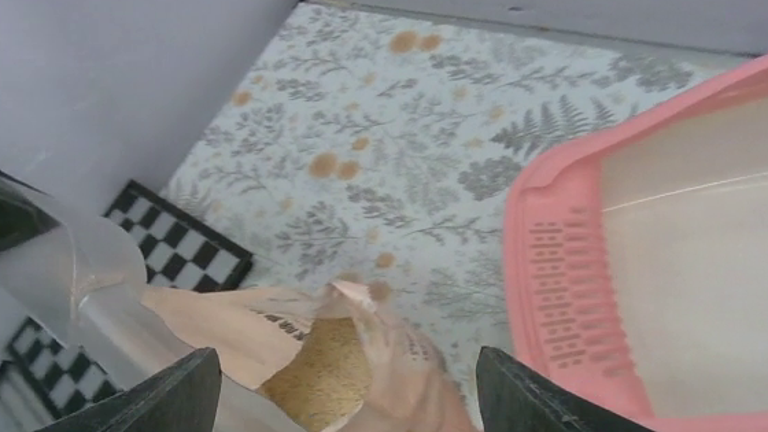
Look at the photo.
The gap from the gripper tips to the litter at (x=325, y=376) is around 31 cm.
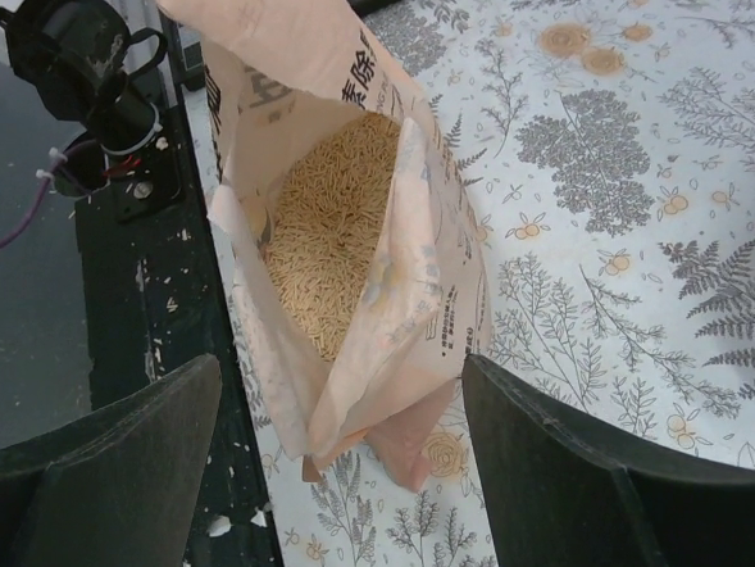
The gap from the gripper tips to the open bag at (x=435, y=298) is around 4 cm.
